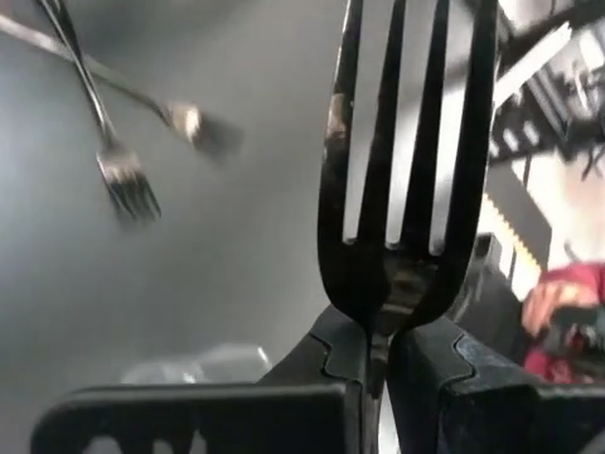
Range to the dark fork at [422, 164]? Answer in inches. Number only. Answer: 2.9
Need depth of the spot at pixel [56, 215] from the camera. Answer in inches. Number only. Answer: 9.6
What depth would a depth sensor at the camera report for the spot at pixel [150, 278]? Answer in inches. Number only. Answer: 10.6
